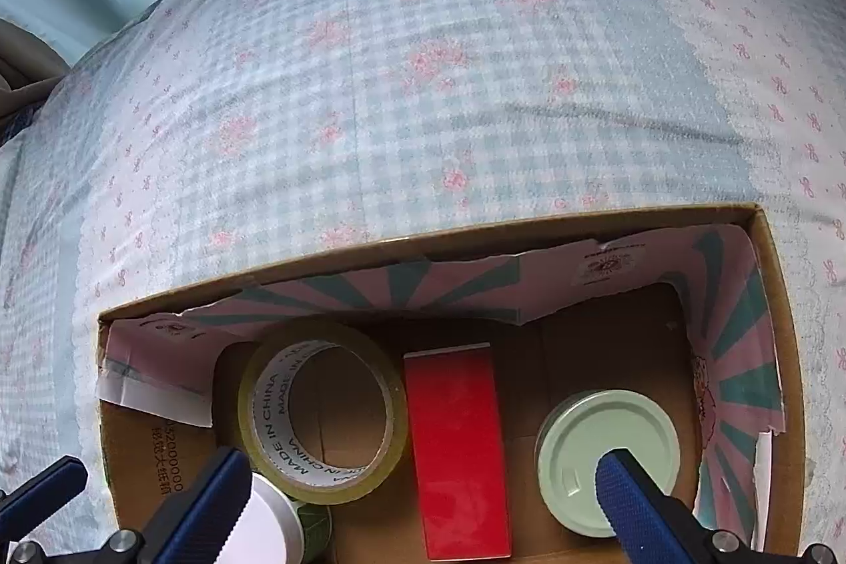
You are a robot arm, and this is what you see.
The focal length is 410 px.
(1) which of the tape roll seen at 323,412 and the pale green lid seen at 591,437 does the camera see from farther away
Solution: The tape roll, it's more distant.
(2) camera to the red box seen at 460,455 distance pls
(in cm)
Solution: The depth is 18 cm.
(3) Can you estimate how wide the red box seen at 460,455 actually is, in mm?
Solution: Around 42 mm across.
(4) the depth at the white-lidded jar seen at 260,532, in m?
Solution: The depth is 0.18 m.
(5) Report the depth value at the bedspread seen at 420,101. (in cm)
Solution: 24 cm from the camera.
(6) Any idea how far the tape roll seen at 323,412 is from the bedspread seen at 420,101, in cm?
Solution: Around 21 cm.
